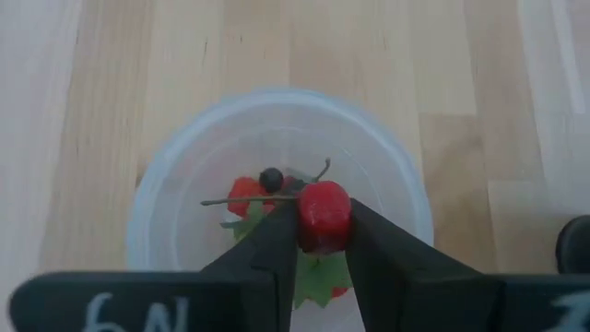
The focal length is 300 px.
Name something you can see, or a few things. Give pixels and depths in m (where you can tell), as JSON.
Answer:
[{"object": "clear plastic cup", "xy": [166, 199]}, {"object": "red cherry-like fruit", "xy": [322, 217], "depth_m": 0.085}, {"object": "small dark berry", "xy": [272, 178]}]

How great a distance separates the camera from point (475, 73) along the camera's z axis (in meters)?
0.226

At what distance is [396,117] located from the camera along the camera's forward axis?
0.690 ft

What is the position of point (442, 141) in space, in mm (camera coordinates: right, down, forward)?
(104, -16, 211)

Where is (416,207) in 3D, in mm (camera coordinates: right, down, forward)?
(45, 16, 112)

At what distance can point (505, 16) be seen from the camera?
0.792 feet

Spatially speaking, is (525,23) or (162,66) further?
(525,23)

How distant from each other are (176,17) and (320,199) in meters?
0.185

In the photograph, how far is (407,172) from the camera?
0.371 feet

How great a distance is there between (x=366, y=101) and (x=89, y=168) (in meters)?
0.182

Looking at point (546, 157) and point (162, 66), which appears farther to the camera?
point (546, 157)

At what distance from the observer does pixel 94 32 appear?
0.643 feet

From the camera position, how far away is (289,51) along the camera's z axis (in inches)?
8.30

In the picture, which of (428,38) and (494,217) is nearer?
(494,217)

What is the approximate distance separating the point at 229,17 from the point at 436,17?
159 millimetres

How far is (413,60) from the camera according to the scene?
0.728 feet

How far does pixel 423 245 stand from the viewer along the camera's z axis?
70mm

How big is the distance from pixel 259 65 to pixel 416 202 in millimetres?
142
